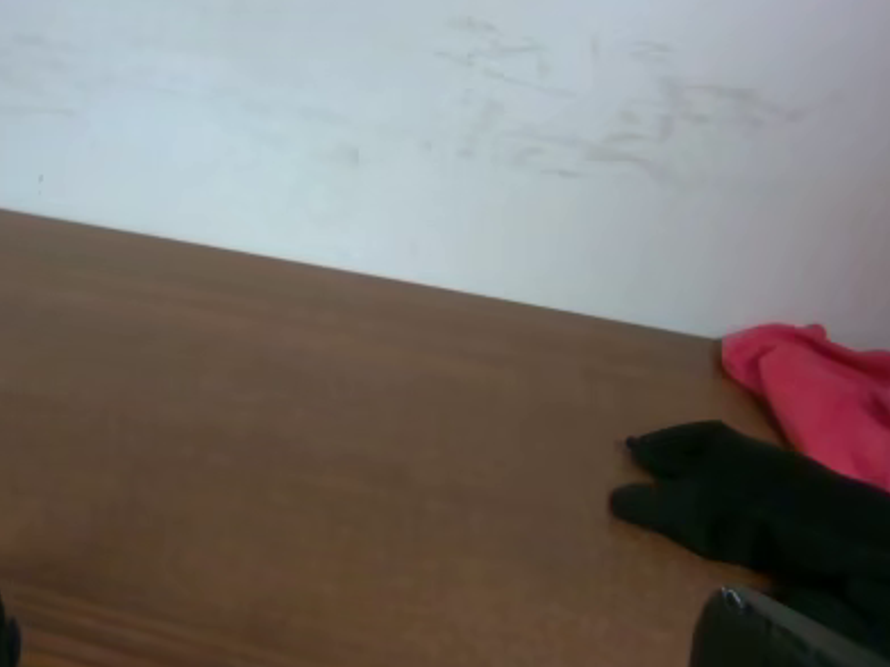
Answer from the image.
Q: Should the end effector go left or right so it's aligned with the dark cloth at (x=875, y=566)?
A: It's right for the dark cloth at (x=875, y=566).
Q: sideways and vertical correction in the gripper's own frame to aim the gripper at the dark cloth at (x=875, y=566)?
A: Move 0.238 metres to the right and 0.157 metres down.
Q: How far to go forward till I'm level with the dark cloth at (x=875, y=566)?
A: 0.193 metres ahead.
